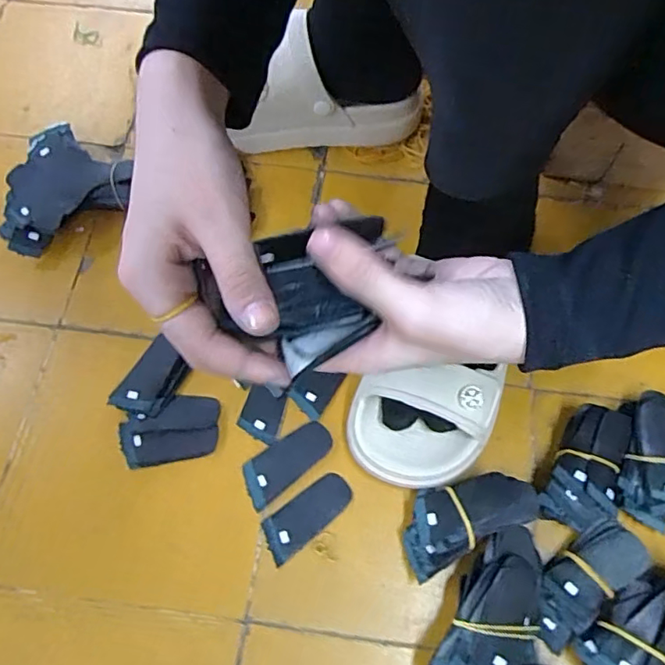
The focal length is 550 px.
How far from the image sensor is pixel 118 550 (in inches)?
15.74

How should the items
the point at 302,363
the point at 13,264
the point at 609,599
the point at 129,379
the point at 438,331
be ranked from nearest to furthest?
the point at 438,331 < the point at 302,363 < the point at 609,599 < the point at 129,379 < the point at 13,264

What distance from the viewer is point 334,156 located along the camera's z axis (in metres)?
0.545

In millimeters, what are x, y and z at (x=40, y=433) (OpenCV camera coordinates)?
(-229, 79, 430)

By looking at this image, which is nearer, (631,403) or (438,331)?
(438,331)

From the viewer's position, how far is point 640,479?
0.394 m

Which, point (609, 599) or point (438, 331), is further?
point (609, 599)

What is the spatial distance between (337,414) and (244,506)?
9.9 centimetres

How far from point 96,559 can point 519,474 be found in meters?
0.321

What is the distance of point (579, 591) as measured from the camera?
37.3 centimetres

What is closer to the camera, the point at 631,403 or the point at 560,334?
the point at 560,334

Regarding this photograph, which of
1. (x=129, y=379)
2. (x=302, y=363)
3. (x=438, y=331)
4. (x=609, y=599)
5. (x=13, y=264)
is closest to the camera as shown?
(x=438, y=331)

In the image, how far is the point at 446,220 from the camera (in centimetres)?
41.3

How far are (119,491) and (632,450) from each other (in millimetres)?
387

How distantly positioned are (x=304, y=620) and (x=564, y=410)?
25.8 cm

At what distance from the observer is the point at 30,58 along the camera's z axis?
0.605 meters

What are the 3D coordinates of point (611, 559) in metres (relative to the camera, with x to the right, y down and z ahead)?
(0.195, 0.158, 0.382)

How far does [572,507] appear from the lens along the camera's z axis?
1.277 feet

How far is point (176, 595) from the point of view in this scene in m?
0.385

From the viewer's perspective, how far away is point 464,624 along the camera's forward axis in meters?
0.356

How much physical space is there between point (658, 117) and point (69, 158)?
47.0cm

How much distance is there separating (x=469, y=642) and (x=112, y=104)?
580 mm

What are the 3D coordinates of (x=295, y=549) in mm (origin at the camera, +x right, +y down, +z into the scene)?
(-27, 157, 397)
